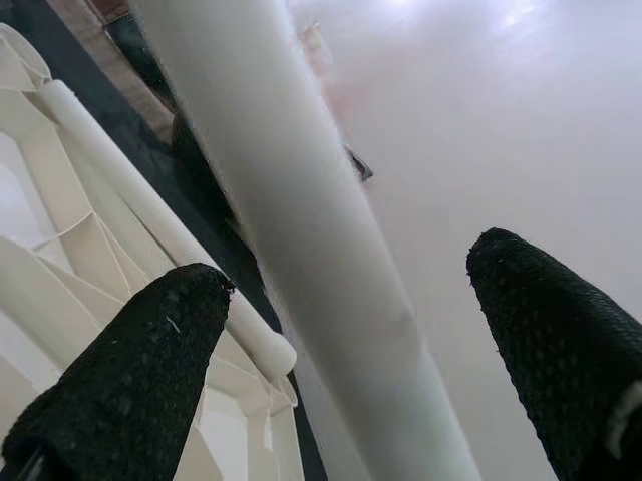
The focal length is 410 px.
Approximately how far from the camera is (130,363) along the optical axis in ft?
0.207

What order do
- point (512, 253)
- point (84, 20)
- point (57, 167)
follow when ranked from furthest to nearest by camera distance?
point (84, 20)
point (57, 167)
point (512, 253)

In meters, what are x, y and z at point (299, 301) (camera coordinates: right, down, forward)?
(-0.005, 0.015, 0.102)

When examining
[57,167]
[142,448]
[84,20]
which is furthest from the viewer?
[84,20]

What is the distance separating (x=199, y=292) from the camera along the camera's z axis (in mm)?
88

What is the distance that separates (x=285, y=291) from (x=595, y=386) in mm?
65

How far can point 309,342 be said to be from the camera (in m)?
0.104

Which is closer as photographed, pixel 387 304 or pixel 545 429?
pixel 545 429

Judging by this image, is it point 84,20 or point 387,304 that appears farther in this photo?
point 84,20

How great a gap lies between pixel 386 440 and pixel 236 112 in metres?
0.087

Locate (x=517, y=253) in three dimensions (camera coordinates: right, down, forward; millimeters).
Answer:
(42, 3, 88)

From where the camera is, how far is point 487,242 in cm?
9.7

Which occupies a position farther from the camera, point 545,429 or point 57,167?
point 57,167

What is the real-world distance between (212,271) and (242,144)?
30 mm

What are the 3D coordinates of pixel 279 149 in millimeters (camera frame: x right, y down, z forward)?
(-9, -21, 96)

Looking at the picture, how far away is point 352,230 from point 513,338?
0.041m

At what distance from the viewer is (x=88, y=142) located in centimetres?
36.2

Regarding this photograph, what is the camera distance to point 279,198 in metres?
0.097

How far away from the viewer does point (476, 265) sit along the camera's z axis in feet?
0.318

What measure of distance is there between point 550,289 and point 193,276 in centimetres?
7.0

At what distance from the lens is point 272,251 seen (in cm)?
10.1

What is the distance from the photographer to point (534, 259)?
3.31 inches
